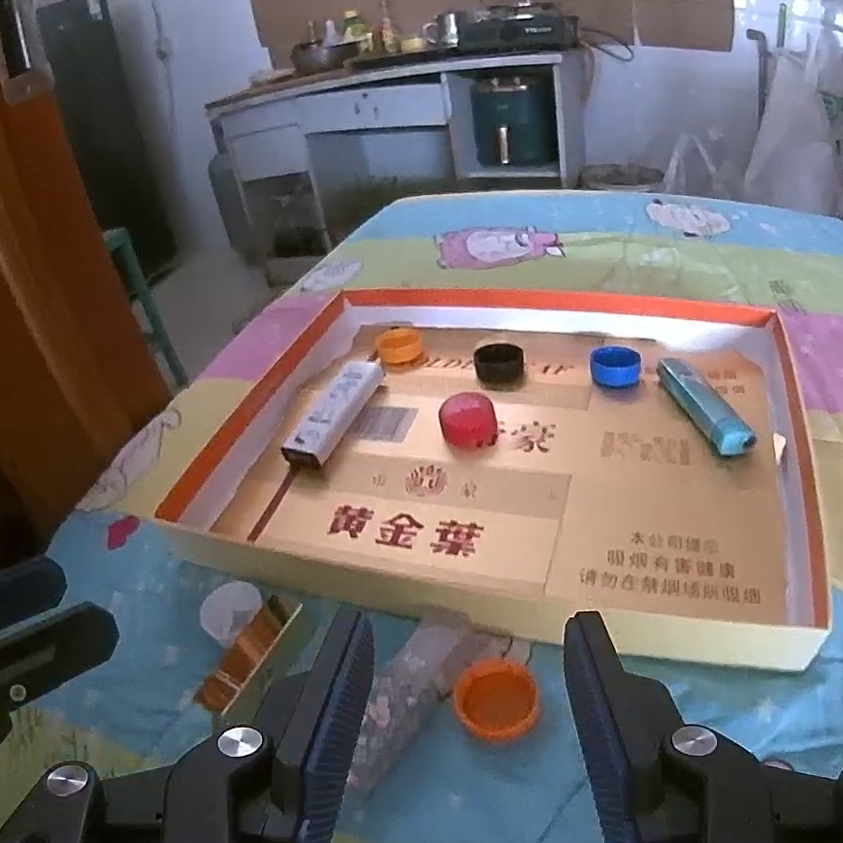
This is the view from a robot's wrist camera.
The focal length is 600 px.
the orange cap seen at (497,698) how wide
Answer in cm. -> About 3.1 centimetres across.
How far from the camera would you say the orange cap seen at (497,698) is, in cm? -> It's roughly 20.5 centimetres from the lens.
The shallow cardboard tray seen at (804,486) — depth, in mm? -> It's about 238 millimetres away.
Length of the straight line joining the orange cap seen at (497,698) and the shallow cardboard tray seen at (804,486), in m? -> I get 0.161 metres.
